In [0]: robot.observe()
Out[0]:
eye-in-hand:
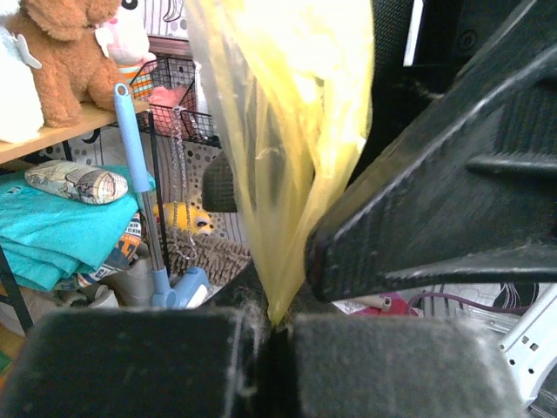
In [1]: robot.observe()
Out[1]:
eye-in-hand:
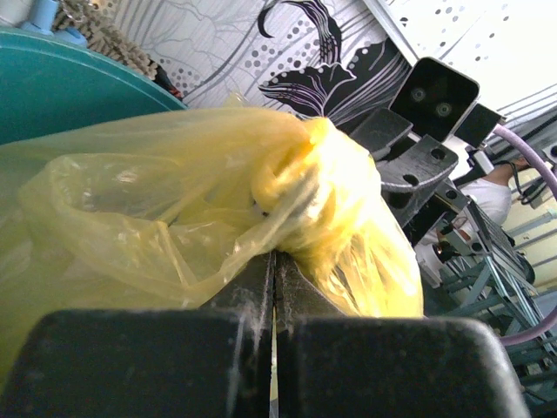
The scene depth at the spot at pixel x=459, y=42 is 0.656 m.
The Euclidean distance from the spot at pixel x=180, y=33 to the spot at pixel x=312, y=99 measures 0.333 m.
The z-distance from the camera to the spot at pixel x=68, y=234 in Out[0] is 0.419 m.
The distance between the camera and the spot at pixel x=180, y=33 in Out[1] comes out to 0.757 m.
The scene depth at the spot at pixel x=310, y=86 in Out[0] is 0.075 m.
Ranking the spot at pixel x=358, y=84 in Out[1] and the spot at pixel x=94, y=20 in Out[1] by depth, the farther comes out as the spot at pixel x=358, y=84 in Out[1].
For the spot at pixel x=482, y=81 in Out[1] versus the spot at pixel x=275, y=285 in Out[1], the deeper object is the spot at pixel x=482, y=81 in Out[1].
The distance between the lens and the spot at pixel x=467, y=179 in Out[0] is 0.070 m.
